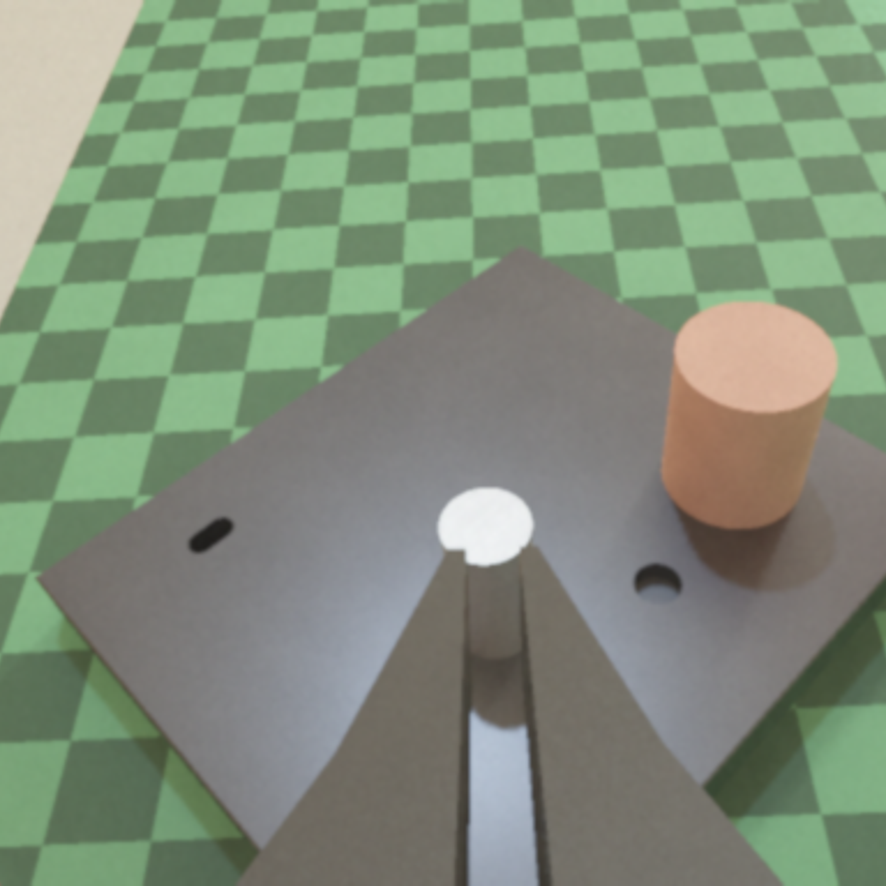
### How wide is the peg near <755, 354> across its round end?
3cm

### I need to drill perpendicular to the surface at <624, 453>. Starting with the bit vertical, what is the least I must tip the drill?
0°

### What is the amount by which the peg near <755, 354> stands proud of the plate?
4cm

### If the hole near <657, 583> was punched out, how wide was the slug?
1cm

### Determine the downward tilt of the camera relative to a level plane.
49°

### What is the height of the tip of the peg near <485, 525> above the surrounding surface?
3cm

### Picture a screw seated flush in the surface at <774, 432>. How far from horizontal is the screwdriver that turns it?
0°

